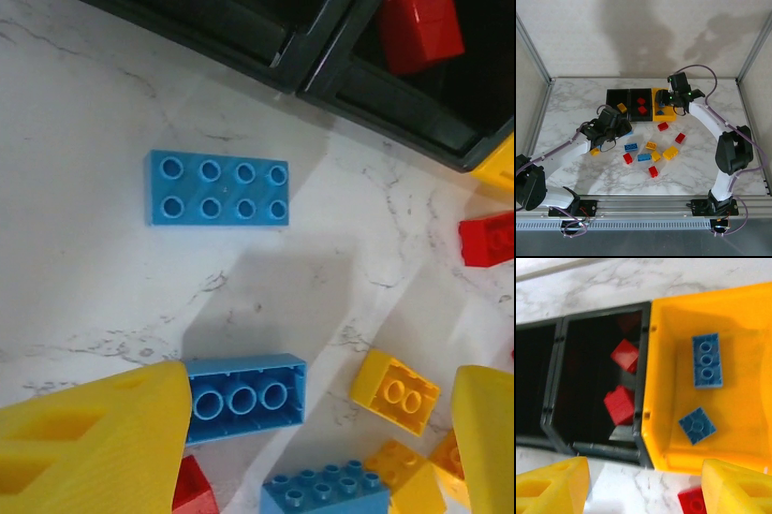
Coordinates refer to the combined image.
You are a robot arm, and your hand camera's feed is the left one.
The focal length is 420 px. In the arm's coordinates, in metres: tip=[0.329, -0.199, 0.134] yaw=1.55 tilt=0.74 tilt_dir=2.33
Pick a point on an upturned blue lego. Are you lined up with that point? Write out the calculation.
Upturned blue lego: pixel (245, 399)
Going straight down, the gripper lands at: (183, 311)
Gap right in the picture ≈ 0.024 m
Gap up in the picture ≈ -0.042 m
Picture right, in the arm's axes = (cos(yaw), sin(yaw)) = (cos(1.55), sin(1.55)) = (0.021, 1.000)
Picture up, in the arm's axes = (-sin(yaw), cos(yaw)) = (-1.000, 0.021)
Move = gap right * picture right + gap up * picture up = 0.024 * (0.021, 1.000) + (-0.042) * (-1.000, 0.021) = (0.043, 0.023) m
New position = tip + move = (0.329, -0.199) + (0.043, 0.023) = (0.372, -0.176) m
Distance to move = sqrt(0.043^2 + 0.023^2) = 0.049 m
Lined up (within 0.02 m)? 0.049 >= 0.02, so no
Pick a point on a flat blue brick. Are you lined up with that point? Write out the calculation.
Flat blue brick: pixel (219, 189)
Going straight down, the gripper lands at: (183, 311)
Gap right in the picture ≈ 0.012 m
Gap up in the picture ≈ 0.056 m
Picture right, in the arm's axes = (cos(yaw), sin(yaw)) = (cos(1.55), sin(1.55)) = (0.021, 1.000)
Picture up, in the arm's axes = (-sin(yaw), cos(yaw)) = (-1.000, 0.021)
Move = gap right * picture right + gap up * picture up = 0.012 * (0.021, 1.000) + 0.056 * (-1.000, 0.021) = (-0.056, 0.013) m
New position = tip + move = (0.329, -0.199) + (-0.056, 0.013) = (0.273, -0.186) m
Distance to move = sqrt((-0.056)^2 + 0.013^2) = 0.057 m
Lined up (within 0.02 m)? 0.057 >= 0.02, so no
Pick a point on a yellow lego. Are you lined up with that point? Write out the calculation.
Yellow lego: pixel (396, 393)
Going straight down, the gripper lands at: (183, 311)
Gap right in the picture ≈ 0.116 m
Gap up in the picture ≈ -0.055 m
Picture right, in the arm's axes = (cos(yaw), sin(yaw)) = (cos(1.55), sin(1.55)) = (0.021, 1.000)
Picture up, in the arm's axes = (-sin(yaw), cos(yaw)) = (-1.000, 0.021)
Move = gap right * picture right + gap up * picture up = 0.116 * (0.021, 1.000) + (-0.055) * (-1.000, 0.021) = (0.057, 0.115) m
New position = tip + move = (0.329, -0.199) + (0.057, 0.115) = (0.386, -0.084) m
Distance to move = sqrt(0.057^2 + 0.115^2) = 0.128 m
Lined up (within 0.02 m)? 0.128 >= 0.02, so no
